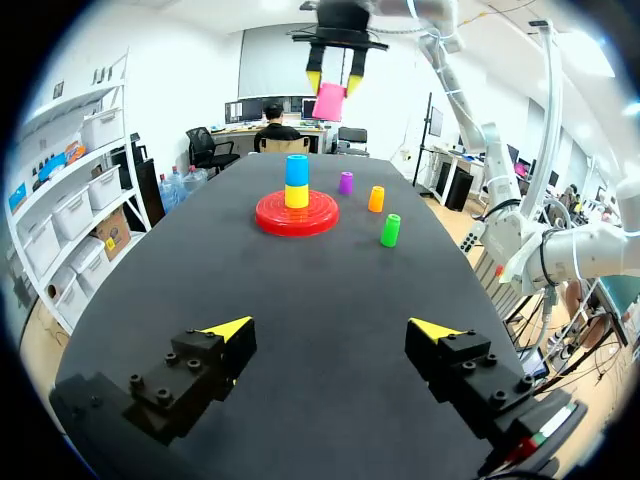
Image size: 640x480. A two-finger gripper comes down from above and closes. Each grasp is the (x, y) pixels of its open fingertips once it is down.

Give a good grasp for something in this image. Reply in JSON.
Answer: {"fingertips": [[377, 229], [402, 236]]}

